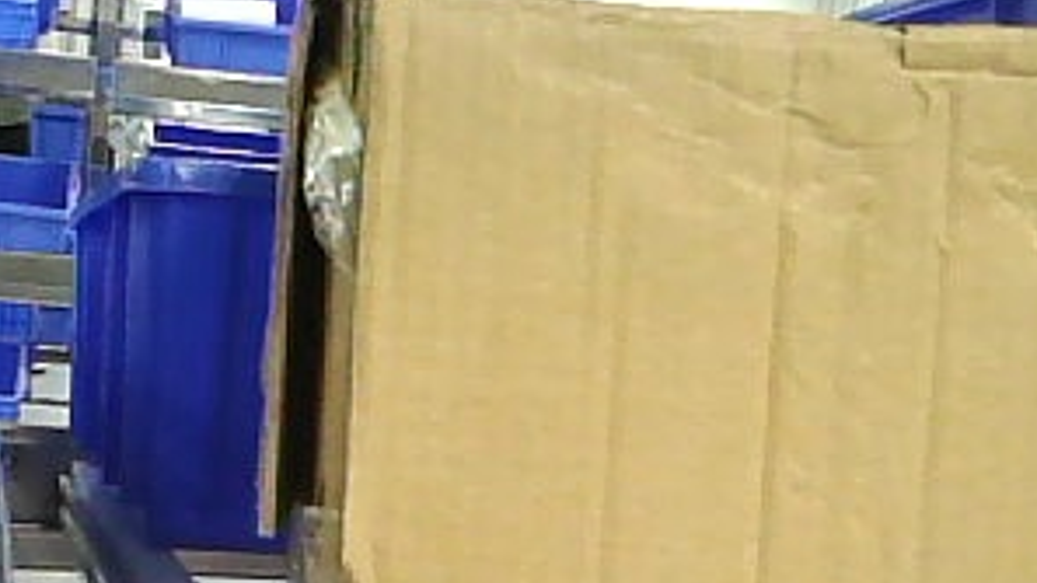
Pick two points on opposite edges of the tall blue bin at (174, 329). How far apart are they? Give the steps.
Real size ~ 16.5 cm
Edge pixels: (173, 162), (176, 542)
Size in pixels = sqrt((176 - 173)**2 + (542 - 162)**2) = 380 px
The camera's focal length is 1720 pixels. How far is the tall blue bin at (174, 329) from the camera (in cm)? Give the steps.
Depth = focal length * real size / size in pixels = 1720 * 16.5 / 380 = 74.7 cm
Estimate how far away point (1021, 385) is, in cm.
43.3
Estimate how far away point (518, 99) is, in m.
0.426
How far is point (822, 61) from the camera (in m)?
0.429
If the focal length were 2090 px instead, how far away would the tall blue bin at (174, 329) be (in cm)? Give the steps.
Depth = focal length * real size / size in pixels = 2090 * 16.5 / 380 = 90.8 cm
